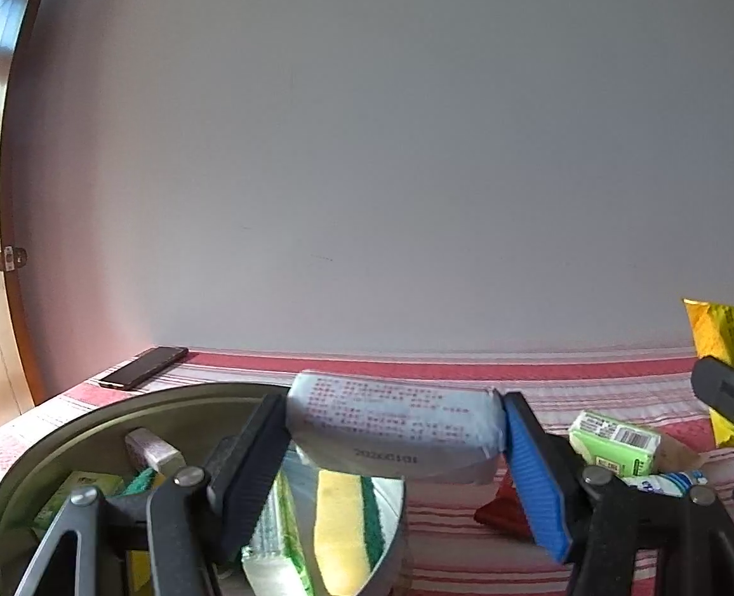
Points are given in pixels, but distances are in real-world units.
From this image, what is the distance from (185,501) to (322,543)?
0.109 metres

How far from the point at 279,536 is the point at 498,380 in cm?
32.1

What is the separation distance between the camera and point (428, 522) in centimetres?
21.8

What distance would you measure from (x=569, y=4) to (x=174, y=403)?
1.968 ft

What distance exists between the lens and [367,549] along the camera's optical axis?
148 mm

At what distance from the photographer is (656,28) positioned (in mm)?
296

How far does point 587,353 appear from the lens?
1.479ft

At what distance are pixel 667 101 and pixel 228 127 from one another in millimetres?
593

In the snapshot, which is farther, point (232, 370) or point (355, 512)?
point (232, 370)

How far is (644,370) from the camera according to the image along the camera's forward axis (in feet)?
1.228

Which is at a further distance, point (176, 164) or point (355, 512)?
point (176, 164)

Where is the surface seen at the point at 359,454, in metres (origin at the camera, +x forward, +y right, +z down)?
(0.109, -0.003, 0.046)

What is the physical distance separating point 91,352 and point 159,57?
611 millimetres

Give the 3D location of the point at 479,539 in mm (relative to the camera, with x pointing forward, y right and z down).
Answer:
(195, 65, 145)

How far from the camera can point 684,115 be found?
0.325m

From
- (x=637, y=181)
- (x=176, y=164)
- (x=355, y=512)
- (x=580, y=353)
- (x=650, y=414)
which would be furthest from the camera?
(x=176, y=164)

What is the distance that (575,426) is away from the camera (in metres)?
0.225

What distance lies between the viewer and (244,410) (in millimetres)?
285

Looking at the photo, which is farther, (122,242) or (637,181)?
(122,242)

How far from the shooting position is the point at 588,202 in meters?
0.402

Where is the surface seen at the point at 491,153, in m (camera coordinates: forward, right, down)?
(0.421, 0.144, -0.170)

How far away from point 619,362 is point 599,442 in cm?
26.5

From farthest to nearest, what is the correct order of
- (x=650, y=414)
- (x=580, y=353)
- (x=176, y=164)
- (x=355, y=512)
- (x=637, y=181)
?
(x=176, y=164) > (x=580, y=353) > (x=637, y=181) > (x=650, y=414) > (x=355, y=512)
